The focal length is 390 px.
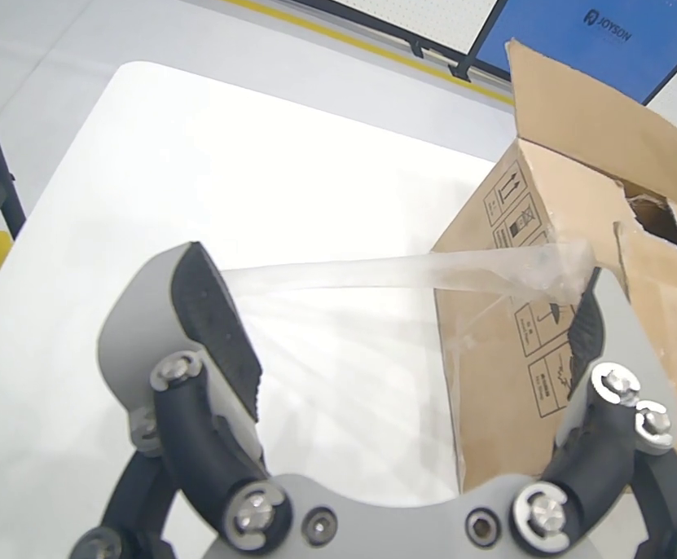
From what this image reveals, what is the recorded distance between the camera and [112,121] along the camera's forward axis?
1.262 ft

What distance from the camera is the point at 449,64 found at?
7.399 ft

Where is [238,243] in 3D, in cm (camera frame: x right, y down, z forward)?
(-8.6, -3.2, 35.2)

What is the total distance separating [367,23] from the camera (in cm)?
207.4

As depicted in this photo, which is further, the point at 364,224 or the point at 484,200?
the point at 364,224

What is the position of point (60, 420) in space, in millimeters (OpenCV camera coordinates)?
(-159, 81, 247)

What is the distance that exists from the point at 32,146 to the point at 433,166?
1137 millimetres

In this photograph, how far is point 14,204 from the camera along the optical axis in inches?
22.88

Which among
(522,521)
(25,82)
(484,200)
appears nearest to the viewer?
(522,521)

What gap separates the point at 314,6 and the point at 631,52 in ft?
6.577

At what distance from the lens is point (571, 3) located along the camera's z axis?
1.898 meters

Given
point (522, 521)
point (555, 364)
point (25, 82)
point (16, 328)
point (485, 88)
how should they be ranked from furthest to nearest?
point (485, 88) → point (25, 82) → point (16, 328) → point (555, 364) → point (522, 521)

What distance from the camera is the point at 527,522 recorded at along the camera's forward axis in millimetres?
56

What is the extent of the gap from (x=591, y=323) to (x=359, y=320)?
0.253m

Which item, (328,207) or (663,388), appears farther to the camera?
(328,207)

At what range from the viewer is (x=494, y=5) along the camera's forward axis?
1.947 meters

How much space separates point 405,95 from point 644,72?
1784mm

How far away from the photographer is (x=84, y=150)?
35.7cm

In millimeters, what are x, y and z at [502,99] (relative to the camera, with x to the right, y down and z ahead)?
(1038, -1160, 2296)

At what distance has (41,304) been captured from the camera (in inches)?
10.99

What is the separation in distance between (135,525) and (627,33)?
3051 mm

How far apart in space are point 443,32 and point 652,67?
1.483 metres

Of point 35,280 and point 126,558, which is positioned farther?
point 35,280
